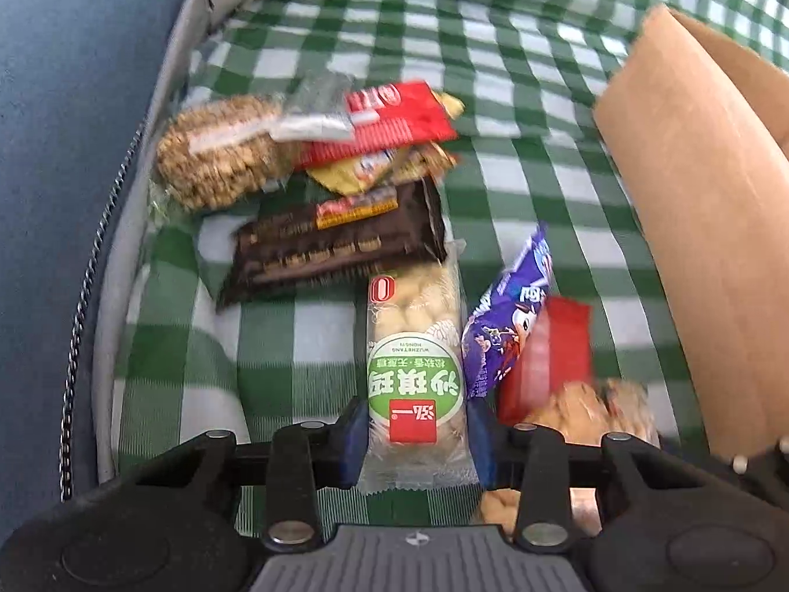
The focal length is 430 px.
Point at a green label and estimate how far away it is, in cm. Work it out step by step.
Pixel: (407, 367)
Edges: (368, 378), (462, 378)
Apparent span = 462 - 368 = 94 px
True span ≈ 3.3 cm
Distance = focal length · true span / apparent span = 430 · 3.3 / 94 = 15.1 cm
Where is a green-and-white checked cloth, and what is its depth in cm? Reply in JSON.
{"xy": [513, 14], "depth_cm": 41.3}
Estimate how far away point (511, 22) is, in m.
0.414
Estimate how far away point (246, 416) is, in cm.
18.3
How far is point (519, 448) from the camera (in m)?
0.100
